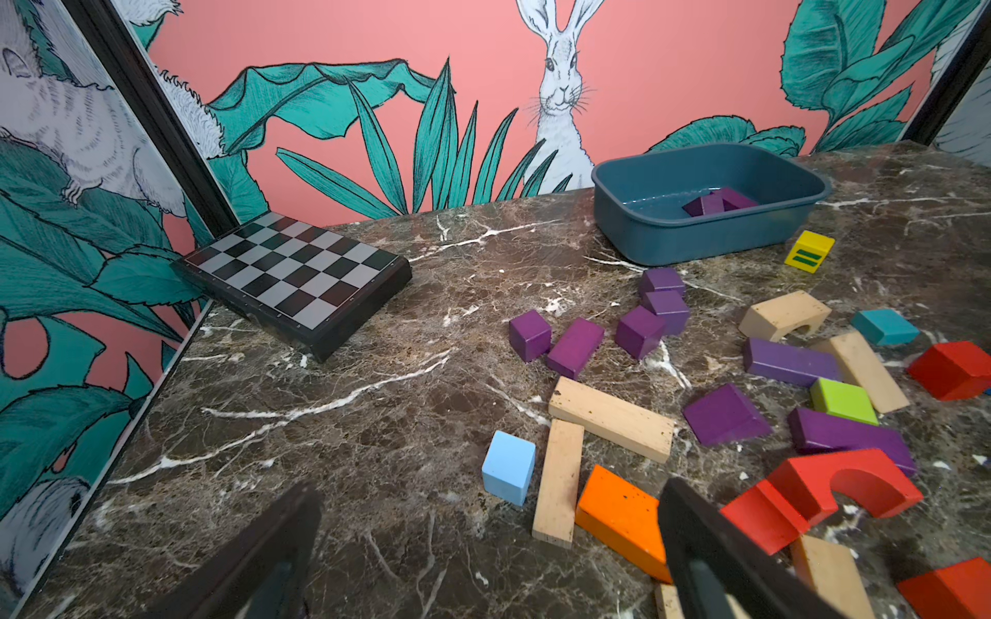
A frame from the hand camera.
**To pick up the light blue cube, how wide is it across (mm)?**
32

**From the camera, how far is the light blue cube (mm)?**
227

